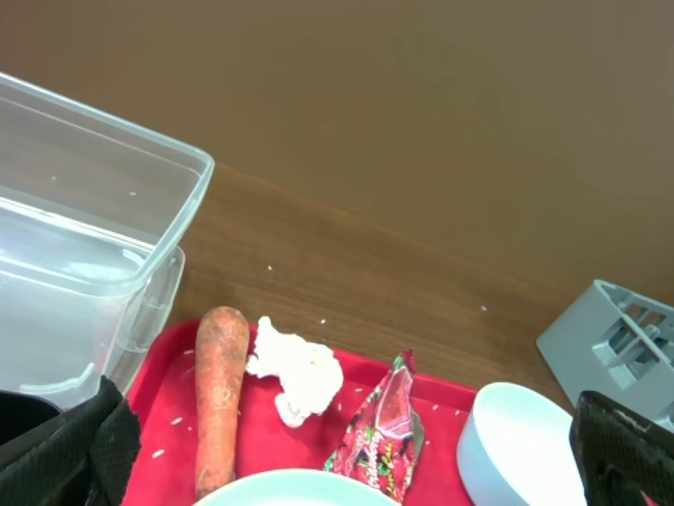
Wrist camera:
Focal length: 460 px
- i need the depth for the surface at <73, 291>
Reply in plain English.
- From the lens, the surface at <73, 291> is about 19.2 centimetres away.
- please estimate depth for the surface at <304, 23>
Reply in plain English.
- The surface at <304, 23> is at a depth of 50.6 centimetres.
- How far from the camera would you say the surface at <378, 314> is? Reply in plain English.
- The surface at <378, 314> appears at a camera distance of 45.9 centimetres.
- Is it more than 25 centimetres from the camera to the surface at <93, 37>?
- Yes
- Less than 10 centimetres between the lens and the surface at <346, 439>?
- No
